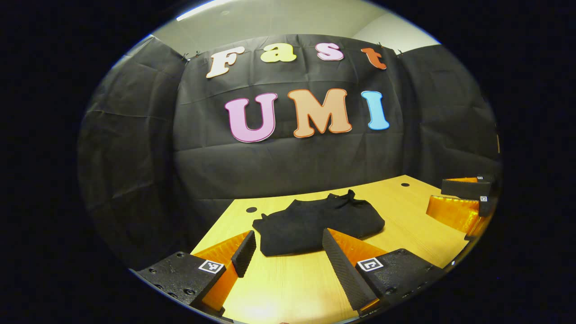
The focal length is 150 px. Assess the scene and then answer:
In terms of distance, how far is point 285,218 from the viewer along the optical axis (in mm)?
473

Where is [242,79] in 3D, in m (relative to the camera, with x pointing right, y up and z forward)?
(-0.272, 0.571, 0.680)

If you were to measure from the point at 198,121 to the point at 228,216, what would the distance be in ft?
2.13

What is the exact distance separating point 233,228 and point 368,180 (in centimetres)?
74.5

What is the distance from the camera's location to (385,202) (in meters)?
0.45

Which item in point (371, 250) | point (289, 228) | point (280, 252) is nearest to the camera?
point (371, 250)

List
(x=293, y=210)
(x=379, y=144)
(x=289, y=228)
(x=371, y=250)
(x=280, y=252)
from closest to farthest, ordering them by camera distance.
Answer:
(x=371, y=250)
(x=280, y=252)
(x=289, y=228)
(x=293, y=210)
(x=379, y=144)

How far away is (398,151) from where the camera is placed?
674 millimetres

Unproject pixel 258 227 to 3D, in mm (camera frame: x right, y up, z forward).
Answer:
(-101, -247, 429)

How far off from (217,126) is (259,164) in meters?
0.35

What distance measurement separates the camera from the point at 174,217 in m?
0.56

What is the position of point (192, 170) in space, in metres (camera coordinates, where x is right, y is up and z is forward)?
(-0.578, -0.047, 0.727)

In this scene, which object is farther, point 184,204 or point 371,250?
point 184,204

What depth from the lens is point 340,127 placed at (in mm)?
703

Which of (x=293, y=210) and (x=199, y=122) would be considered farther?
(x=199, y=122)

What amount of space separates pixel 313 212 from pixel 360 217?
0.550ft

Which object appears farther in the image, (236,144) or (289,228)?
(236,144)

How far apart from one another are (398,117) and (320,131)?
1.766 feet

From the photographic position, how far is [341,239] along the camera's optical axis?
0.11 meters

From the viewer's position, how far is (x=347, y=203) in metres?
0.47

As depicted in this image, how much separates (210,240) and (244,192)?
419 mm

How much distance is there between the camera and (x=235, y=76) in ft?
2.23

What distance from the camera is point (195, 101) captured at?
0.70 meters
